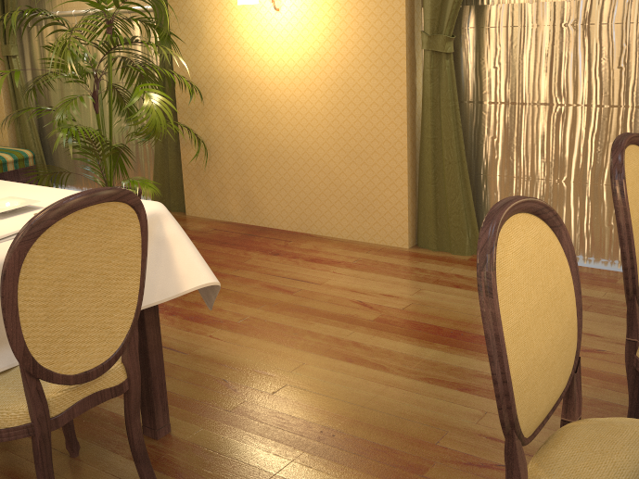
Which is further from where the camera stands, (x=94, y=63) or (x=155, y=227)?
(x=94, y=63)

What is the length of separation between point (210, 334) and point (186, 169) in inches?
81.3

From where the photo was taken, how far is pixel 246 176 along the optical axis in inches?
197

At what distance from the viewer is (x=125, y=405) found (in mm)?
2137

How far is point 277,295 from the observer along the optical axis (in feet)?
12.7

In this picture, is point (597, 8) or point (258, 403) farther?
point (597, 8)

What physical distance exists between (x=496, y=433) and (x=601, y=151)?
73.0 inches

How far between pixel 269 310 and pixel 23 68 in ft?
12.2

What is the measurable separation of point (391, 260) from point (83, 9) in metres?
3.10

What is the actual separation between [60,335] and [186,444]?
0.85 m

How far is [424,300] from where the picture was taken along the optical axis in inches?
147

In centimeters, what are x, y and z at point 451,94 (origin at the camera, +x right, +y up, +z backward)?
(66, 73, -418)

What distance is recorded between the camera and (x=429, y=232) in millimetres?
4422

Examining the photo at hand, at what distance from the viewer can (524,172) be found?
4.20 m

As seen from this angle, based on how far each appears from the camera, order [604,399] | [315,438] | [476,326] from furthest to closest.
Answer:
[476,326], [604,399], [315,438]

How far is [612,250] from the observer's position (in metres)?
4.05

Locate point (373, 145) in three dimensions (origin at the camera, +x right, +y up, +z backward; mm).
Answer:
(287, 504, -4446)

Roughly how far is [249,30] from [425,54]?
1111 mm

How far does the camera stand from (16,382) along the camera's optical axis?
1953 mm

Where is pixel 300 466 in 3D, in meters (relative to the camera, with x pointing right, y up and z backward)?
(-0.06, -0.67, -2.45)

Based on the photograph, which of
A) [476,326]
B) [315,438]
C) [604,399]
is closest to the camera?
[315,438]

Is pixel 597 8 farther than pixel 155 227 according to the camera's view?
Yes

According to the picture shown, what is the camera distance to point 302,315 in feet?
11.8
